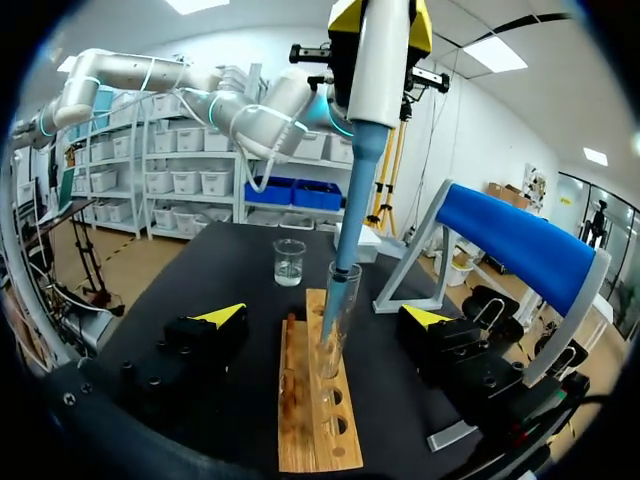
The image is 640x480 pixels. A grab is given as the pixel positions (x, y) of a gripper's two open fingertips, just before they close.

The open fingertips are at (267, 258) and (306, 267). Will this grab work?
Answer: Yes

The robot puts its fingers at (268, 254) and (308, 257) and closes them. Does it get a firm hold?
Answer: Yes

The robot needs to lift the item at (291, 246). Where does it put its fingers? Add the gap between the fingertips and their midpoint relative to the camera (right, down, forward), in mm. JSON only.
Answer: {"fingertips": [[267, 257], [308, 260]], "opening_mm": 86, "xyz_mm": [-74, 52, 430]}

